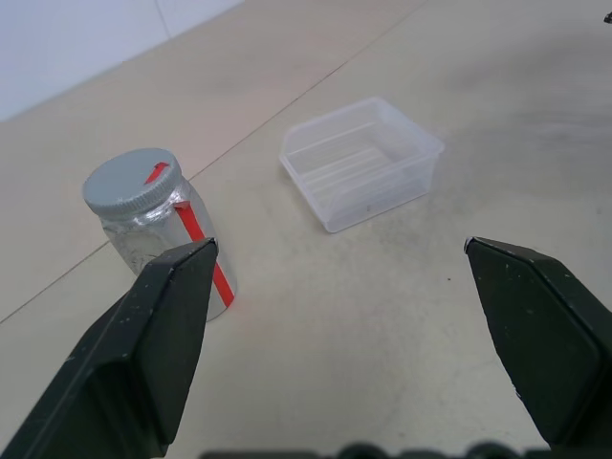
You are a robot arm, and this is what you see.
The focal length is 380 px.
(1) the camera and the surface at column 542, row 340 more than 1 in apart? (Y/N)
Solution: Y.
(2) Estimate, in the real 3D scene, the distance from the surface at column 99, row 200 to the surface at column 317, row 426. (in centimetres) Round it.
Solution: 15 cm.
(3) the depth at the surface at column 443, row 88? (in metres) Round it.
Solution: 0.37 m.
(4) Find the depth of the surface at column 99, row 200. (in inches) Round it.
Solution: 7 in.
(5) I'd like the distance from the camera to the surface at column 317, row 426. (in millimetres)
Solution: 177 mm.
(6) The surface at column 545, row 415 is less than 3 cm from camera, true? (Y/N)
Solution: N.
